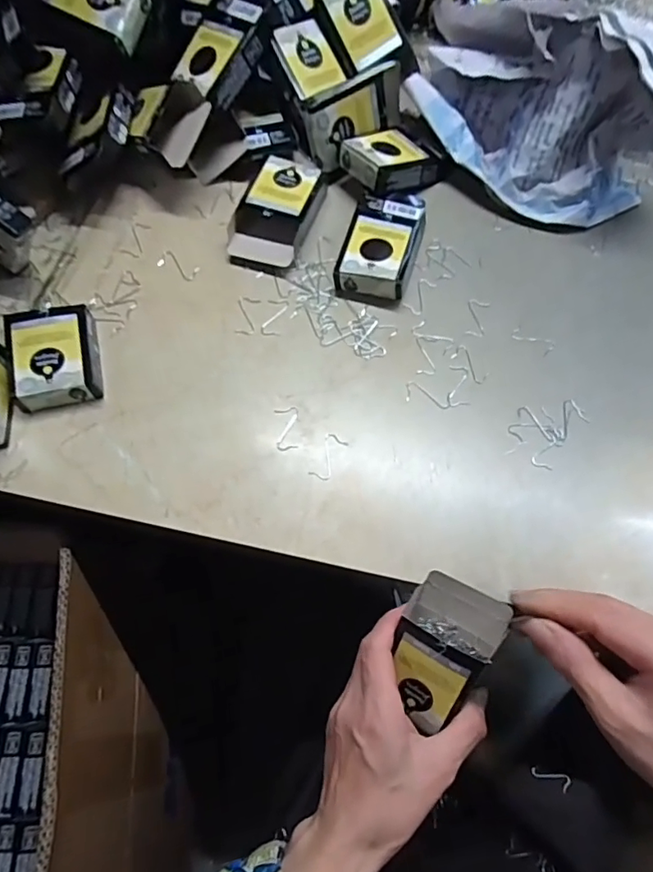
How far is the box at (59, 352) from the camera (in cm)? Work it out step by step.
Opposite edges: (46, 309), (62, 407)
Actual size ≈ 7.3 cm
Apparent size = √((62 − 46)² + (407 − 309)²) = 99 px
Focal length ≈ 530 px
Distance = focal length × actual size / apparent size = 530 × 7.3 / 99 = 39.1 cm
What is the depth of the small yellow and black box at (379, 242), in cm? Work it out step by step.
Opposite edges: (399, 196), (362, 299)
Actual size ≈ 9.0 cm
Apparent size = √((399 − 362)² + (299 − 196)²) = 109 px
Distance = focal length × actual size / apparent size = 530 × 9.0 / 109 = 43.8 cm
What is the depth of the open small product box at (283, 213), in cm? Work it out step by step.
Opposite edges: (301, 159), (251, 266)
Actual size ≈ 9.7 cm
Apparent size = √((301 − 251)² + (266 − 159)²) = 118 px
Distance = focal length × actual size / apparent size = 530 × 9.7 / 118 = 43.6 cm
